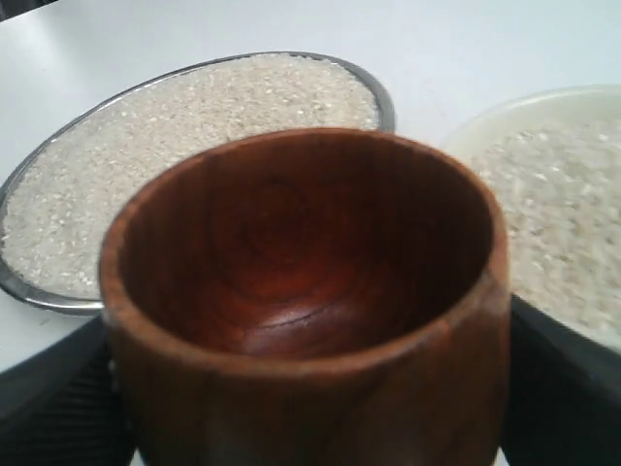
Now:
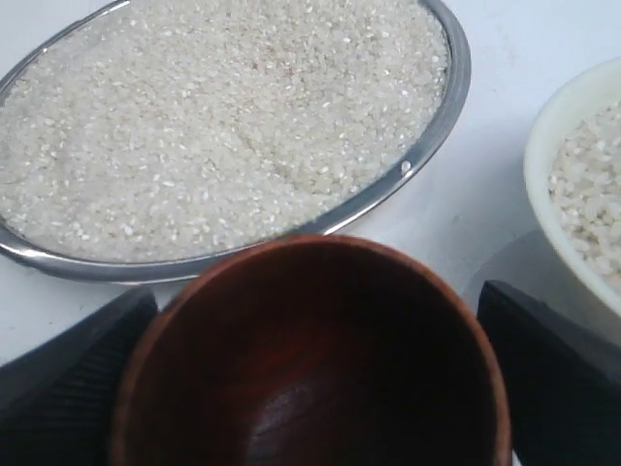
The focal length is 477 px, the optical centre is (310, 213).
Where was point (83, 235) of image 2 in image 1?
[87, 281]
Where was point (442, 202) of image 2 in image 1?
hidden
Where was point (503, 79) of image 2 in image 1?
[432, 132]
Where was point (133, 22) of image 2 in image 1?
[124, 113]
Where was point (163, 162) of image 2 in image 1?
hidden
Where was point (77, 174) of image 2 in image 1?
[81, 234]
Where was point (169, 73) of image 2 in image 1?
[155, 150]
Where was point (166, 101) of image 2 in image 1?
[154, 172]
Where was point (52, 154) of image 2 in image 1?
[61, 222]
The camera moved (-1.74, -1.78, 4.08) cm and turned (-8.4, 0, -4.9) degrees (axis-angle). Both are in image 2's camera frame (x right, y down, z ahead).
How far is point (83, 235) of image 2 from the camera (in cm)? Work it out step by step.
Match in image 1: (87, 281)
Lens distortion: small
Without the rotation = (87, 281) rotated by (8.4, 0, 4.9) degrees = (87, 192)
Disparity in y = 192 - 235 = -43 px
Pixels from centre = 192 - 213 = -21 px
Depth = (focal length * move down - pixels from centre * move ahead) / disparity = (477 * (-1.78) - (-21) * 4.08) / (-43) = (-849.06 - (-85.68)) / (-43) = -763.38 / (-43) = 17.8 cm
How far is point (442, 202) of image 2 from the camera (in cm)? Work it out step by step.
Match in image 1: hidden, so can't triangulate
Depth ≈ 20.4 cm
